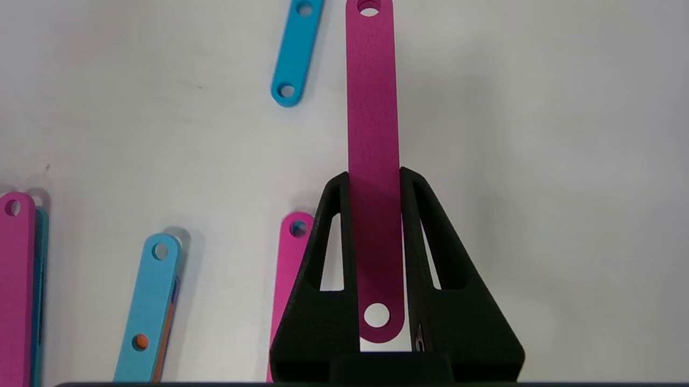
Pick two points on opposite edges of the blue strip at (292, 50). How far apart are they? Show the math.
Actual size ≈ 1.8 cm
Edges: (280, 48), (311, 55)
Size in pixels = √((311 - 280)² + (55 - 48)²) = 32 px
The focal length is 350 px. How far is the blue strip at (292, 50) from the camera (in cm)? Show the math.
Depth = focal length × actual size / size in pixels = 350 × 1.8 / 32 = 19.7 cm
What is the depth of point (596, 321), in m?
0.18
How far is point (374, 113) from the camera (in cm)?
12.9
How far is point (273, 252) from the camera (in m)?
0.20
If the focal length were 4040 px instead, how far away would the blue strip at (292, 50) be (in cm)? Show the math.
Depth = focal length × actual size / size in pixels = 4040 × 1.8 / 32 = 227.2 cm
